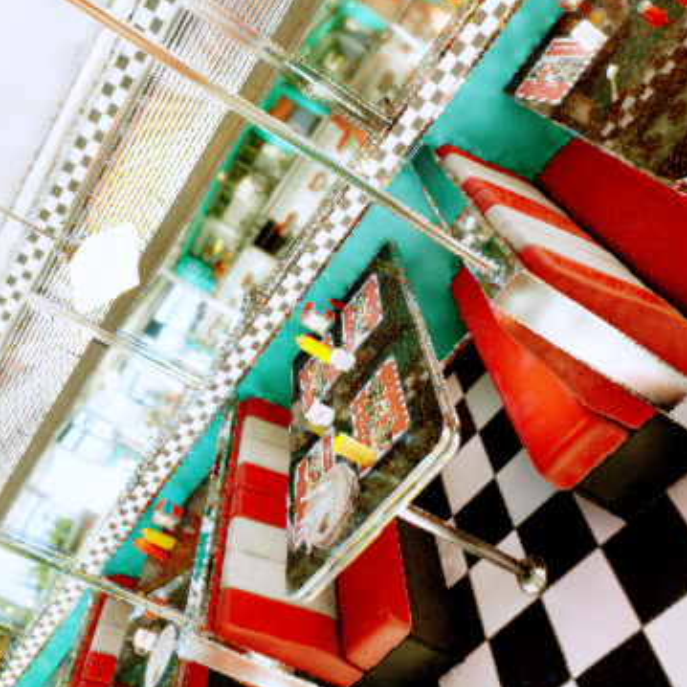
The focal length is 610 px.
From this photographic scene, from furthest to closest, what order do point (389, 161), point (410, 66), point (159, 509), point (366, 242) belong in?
point (159, 509) → point (366, 242) → point (389, 161) → point (410, 66)

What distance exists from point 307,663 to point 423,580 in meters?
0.66

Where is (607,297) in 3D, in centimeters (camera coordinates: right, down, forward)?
(82, -16, 197)

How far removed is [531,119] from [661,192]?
3.29 ft

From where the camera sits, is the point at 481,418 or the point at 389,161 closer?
the point at 389,161

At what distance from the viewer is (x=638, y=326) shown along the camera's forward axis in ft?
6.68

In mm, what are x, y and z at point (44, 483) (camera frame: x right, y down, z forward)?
(-2166, 988, 4434)

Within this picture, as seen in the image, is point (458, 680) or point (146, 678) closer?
point (458, 680)

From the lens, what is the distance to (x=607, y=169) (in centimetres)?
282

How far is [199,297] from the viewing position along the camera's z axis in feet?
12.2

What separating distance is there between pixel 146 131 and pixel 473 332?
2.04 metres

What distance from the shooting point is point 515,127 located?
128 inches

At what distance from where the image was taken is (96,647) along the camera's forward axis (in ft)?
14.4

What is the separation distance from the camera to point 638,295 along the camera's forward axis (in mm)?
2028

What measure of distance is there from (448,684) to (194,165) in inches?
109

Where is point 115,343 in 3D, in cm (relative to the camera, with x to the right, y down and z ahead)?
(-145, -1, 382)

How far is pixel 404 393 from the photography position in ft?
8.17

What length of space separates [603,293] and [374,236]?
1752mm

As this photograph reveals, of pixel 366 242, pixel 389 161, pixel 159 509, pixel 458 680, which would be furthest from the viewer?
pixel 159 509

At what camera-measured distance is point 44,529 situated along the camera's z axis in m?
4.67

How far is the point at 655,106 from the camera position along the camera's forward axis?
196cm

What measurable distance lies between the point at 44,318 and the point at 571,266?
10.3 ft
